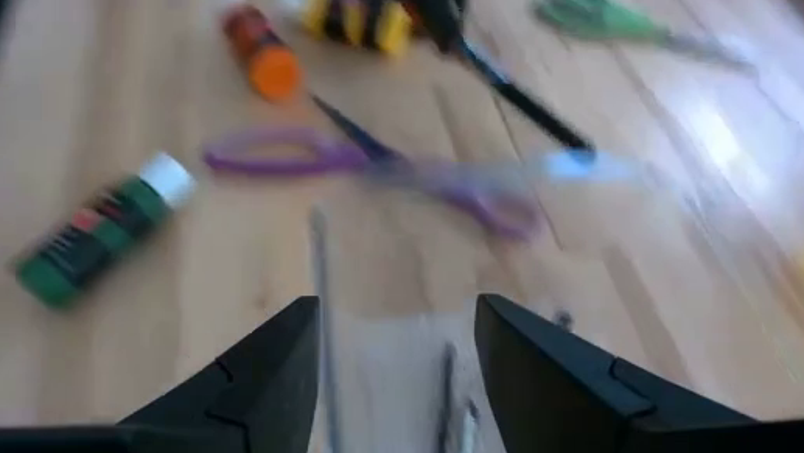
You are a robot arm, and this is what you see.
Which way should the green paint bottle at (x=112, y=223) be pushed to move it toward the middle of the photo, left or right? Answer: right
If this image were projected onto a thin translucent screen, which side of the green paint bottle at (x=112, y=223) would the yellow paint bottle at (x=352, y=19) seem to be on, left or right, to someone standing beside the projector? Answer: right
